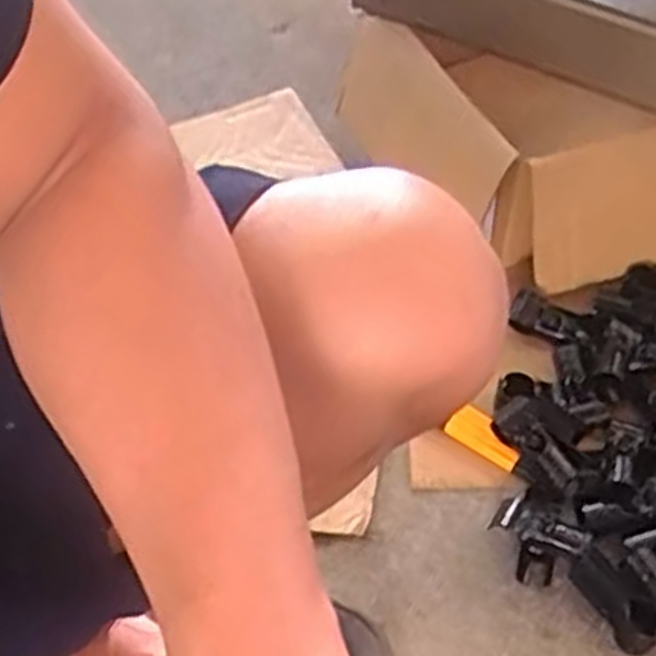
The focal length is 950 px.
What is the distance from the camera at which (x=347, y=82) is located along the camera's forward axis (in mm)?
1051

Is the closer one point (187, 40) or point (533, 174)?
point (533, 174)

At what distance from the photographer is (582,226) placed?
0.87 meters

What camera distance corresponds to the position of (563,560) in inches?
28.55

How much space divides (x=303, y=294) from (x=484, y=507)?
1.403 ft

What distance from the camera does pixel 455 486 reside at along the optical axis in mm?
781

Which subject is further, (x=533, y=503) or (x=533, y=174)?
(x=533, y=174)

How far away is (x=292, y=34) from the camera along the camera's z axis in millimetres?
1179

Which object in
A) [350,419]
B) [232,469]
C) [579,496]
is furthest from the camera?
[579,496]

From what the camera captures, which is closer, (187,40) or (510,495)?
(510,495)

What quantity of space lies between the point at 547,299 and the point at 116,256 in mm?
605

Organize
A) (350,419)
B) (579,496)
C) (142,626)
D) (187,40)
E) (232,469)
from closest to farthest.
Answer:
(232,469) → (350,419) → (142,626) → (579,496) → (187,40)

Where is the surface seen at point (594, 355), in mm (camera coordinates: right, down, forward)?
(233, 25, 823)

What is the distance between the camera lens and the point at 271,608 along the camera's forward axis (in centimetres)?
30.1

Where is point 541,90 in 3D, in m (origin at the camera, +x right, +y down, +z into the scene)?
(0.201, -0.221, 0.914)

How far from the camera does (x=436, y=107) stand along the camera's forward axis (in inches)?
37.28

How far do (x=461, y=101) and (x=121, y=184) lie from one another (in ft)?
2.01

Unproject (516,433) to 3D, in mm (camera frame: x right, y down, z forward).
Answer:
(154, 86, 766)

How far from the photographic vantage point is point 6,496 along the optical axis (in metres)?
0.43

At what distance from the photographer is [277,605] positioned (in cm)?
30.3

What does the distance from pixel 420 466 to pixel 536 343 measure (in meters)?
0.16

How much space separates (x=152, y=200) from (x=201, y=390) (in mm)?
77

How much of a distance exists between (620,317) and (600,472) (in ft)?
0.53
